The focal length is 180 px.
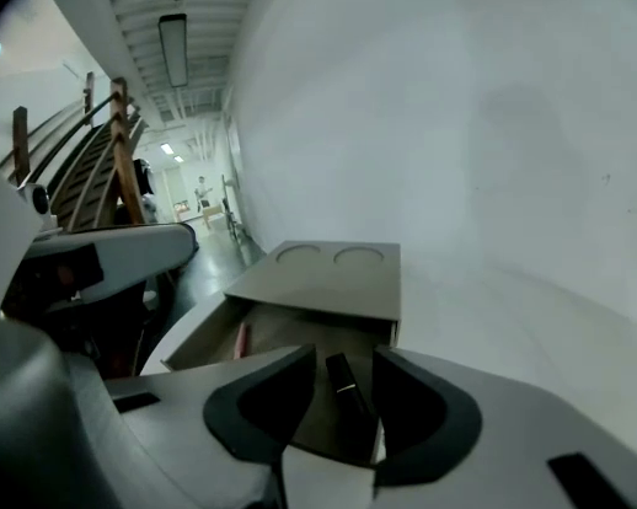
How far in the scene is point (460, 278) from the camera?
36.7cm

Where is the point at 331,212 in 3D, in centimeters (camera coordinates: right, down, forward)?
(5.3, -18.3, 77.9)

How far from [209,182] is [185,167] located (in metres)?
0.743

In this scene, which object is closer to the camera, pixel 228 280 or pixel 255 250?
pixel 228 280

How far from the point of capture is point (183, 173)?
3.786 metres

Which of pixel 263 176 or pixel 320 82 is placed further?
pixel 263 176

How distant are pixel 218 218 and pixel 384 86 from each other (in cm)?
430.2

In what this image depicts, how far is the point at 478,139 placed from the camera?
0.241 m

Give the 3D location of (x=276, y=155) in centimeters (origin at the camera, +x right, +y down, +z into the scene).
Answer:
(-28.7, -63.6, 111.1)

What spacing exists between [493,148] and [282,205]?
3.973 ft

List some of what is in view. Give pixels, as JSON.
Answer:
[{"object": "pink stick", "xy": [244, 338]}, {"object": "dark tube", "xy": [346, 391]}]

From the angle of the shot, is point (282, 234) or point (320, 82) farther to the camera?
point (282, 234)

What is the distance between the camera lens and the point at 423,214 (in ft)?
1.358

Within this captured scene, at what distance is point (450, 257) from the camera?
38.1 centimetres

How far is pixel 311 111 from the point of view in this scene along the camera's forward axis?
2.169 ft

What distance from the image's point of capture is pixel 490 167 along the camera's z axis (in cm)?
24.4

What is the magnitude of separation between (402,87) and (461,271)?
18.84 inches

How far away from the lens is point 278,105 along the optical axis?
887 millimetres
